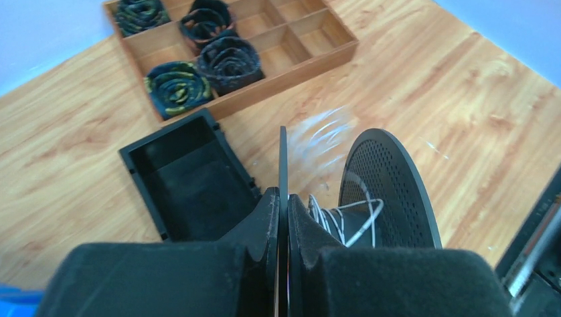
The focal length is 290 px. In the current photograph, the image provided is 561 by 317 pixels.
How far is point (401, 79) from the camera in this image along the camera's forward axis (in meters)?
0.520

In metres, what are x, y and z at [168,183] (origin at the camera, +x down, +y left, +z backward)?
(0.036, 0.161, -0.417)

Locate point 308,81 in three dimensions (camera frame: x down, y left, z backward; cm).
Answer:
(-13.4, -5.0, -50.4)

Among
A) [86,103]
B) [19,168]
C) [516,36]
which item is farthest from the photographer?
[516,36]

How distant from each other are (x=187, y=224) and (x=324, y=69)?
336 millimetres

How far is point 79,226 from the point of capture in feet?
1.277

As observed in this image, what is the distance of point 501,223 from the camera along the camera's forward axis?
1.407 ft

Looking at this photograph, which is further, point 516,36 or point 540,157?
point 516,36

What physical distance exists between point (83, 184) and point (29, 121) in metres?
0.141

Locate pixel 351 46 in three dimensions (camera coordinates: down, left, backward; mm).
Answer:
(-187, -118, -481)

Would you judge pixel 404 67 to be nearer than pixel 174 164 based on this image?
No

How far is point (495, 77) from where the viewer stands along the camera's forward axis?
53.7 cm

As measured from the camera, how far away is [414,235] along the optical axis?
129 mm

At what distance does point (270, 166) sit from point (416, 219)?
321 millimetres

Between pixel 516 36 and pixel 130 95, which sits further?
pixel 516 36

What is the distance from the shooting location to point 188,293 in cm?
3.1

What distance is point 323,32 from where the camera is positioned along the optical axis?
0.544m

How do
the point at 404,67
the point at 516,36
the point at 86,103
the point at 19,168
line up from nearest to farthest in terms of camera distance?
the point at 19,168
the point at 86,103
the point at 404,67
the point at 516,36

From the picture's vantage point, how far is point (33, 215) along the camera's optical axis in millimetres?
391

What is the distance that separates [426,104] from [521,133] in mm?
174

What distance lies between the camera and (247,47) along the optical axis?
441 millimetres

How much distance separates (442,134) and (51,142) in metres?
0.617

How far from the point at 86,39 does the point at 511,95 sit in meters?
0.770
